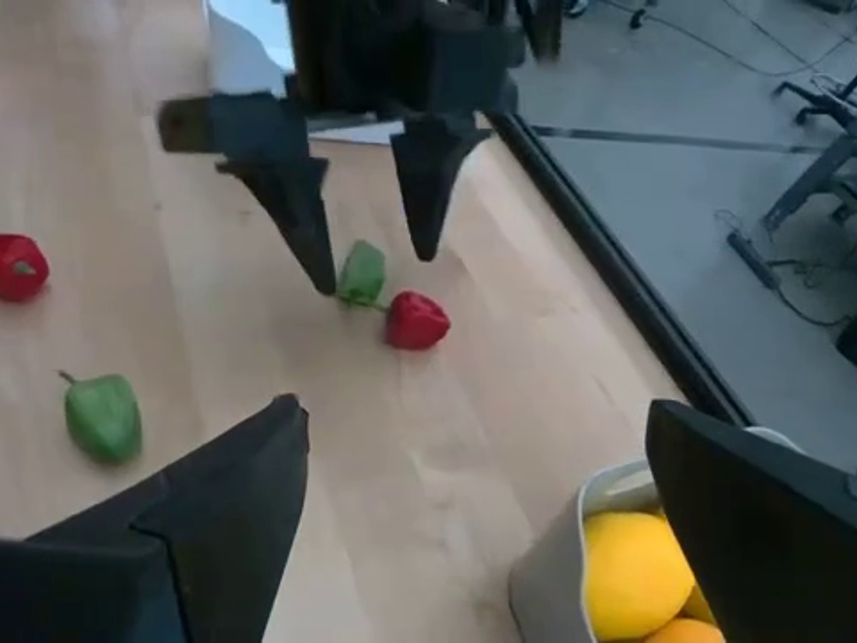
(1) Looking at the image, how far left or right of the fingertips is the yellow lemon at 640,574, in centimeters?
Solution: Best guess: 7.6 centimeters to the right.
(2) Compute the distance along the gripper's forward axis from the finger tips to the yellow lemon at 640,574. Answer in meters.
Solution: About 0.089 meters, forward only.
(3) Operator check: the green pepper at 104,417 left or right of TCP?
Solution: Looks like left.
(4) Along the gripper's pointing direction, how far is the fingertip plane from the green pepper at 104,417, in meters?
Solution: Looks like 0.111 meters.
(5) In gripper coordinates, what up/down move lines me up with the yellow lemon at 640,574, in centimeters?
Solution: It's 12.2 centimeters down in the gripper's frame.
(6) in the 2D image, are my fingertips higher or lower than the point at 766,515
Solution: The fingertips are higher in the 2D image.
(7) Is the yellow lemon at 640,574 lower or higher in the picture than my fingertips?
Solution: The yellow lemon at 640,574 is lower in the picture.
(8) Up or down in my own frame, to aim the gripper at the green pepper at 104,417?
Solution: Move the gripper down.
